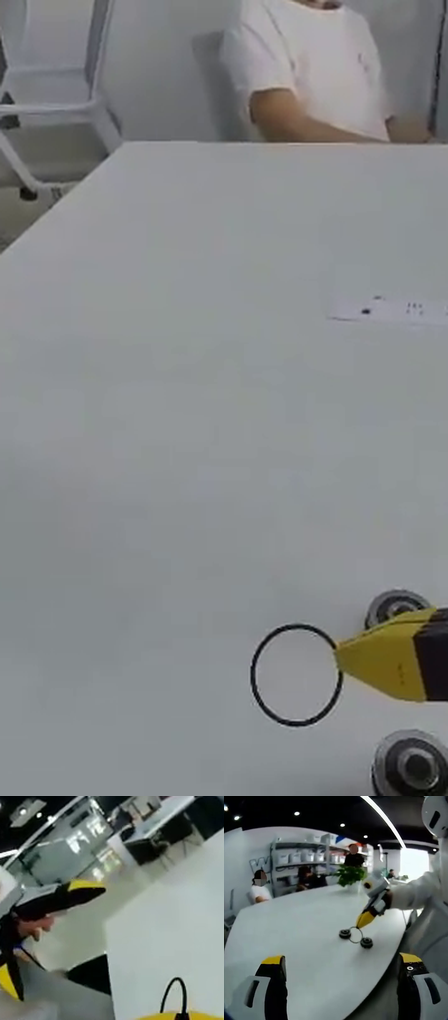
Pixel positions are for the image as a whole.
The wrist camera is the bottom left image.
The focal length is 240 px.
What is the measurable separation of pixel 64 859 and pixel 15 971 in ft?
16.457

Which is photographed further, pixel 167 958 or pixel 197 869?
pixel 197 869

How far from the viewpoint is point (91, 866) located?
508.6cm

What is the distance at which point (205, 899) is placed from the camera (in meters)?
0.354

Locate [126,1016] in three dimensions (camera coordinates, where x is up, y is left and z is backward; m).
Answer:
(-0.137, -0.011, -0.279)

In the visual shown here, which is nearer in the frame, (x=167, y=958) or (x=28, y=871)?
(x=167, y=958)

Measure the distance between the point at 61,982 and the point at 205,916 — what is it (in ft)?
0.760

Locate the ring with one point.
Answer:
[173,997]

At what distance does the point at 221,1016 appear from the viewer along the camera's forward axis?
0.182 m

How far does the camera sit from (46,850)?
4962 mm

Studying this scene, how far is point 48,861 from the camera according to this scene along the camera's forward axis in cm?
502.0

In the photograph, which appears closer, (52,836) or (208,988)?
(208,988)

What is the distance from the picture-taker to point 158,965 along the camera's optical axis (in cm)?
31.2

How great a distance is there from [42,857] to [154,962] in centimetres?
507.2

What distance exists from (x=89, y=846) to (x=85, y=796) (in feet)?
3.642

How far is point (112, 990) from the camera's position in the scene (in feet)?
1.134

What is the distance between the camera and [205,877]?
1.360 feet

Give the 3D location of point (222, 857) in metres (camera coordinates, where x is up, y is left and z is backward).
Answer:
(0.099, -0.215, -0.423)
